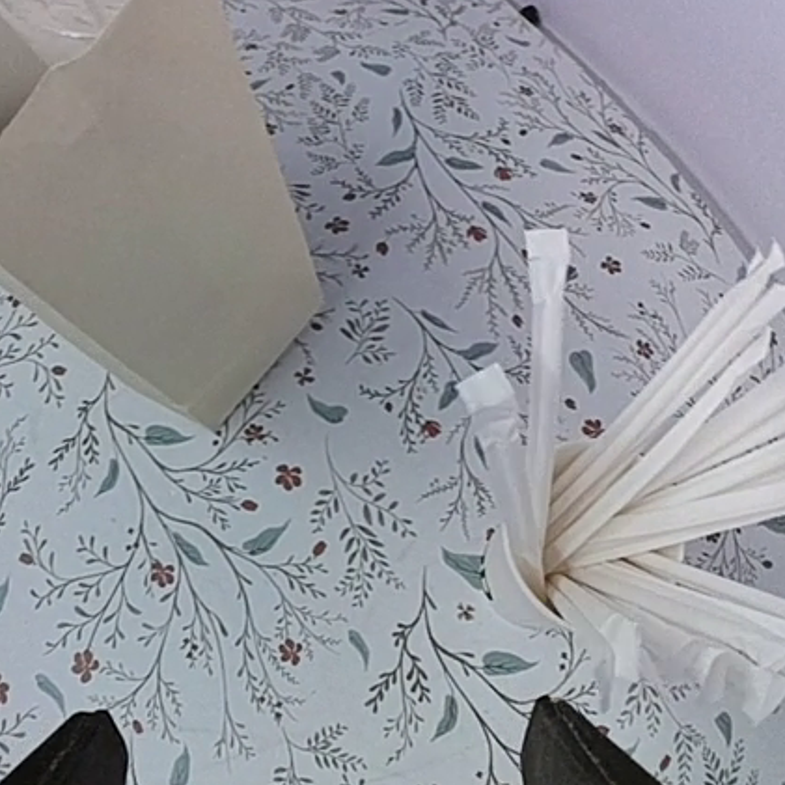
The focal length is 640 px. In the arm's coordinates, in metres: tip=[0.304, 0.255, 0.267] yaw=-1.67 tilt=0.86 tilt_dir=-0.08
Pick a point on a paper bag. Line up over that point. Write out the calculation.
Paper bag: pixel (110, 181)
Going straight down, the gripper lands at: (332, 704)
Gap right in the picture ~ -0.072 m
Gap up in the picture ~ 0.176 m
Picture right, in the arm's axes = (cos(yaw), sin(yaw)) = (cos(-1.67), sin(-1.67)) = (-0.099, -0.995)
Picture up, in the arm's axes = (-sin(yaw), cos(yaw)) = (0.995, -0.099)
Move = gap right * picture right + gap up * picture up = -0.072 * (-0.099, -0.995) + 0.176 * (0.995, -0.099) = (0.182, 0.054) m
Goal = tip + move = (0.304, 0.255) + (0.182, 0.054) = (0.486, 0.309) m
Length of the move = sqrt(0.182**2 + 0.054**2) = 0.190 m
Already lined up (within 0.02 m)? 0.190 >= 0.02, so no
